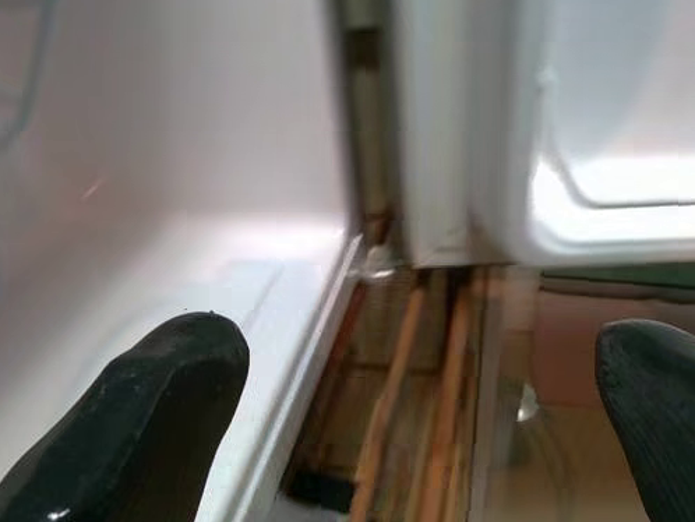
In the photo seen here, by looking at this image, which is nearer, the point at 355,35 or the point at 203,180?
the point at 355,35

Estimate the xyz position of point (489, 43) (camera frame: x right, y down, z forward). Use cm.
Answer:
(6.2, -9.4, 24.9)

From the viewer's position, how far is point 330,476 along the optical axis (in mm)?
245

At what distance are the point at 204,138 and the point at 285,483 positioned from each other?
0.191m

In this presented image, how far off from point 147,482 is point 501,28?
0.234 metres

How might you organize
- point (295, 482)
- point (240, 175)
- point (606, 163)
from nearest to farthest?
1. point (295, 482)
2. point (606, 163)
3. point (240, 175)

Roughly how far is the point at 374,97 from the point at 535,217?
10.2 centimetres

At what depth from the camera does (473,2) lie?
0.793 feet

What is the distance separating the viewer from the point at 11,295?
0.301 meters

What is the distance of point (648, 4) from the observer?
9.64 inches

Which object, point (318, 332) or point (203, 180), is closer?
point (318, 332)

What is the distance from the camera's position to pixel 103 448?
2.40 inches

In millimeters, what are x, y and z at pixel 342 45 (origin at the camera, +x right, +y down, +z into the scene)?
(-2, -103, 277)

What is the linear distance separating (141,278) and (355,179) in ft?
0.415

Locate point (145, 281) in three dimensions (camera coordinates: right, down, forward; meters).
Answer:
(-0.106, 0.011, 0.305)

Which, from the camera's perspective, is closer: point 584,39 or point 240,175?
point 584,39

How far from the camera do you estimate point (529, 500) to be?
85.6 cm

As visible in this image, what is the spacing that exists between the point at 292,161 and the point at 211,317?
230 millimetres

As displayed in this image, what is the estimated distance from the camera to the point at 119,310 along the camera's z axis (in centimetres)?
28.7

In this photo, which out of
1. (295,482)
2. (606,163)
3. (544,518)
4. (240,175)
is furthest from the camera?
(544,518)

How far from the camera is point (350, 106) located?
295 millimetres

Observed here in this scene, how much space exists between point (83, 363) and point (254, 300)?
3.23 inches

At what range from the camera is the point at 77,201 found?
0.344 metres
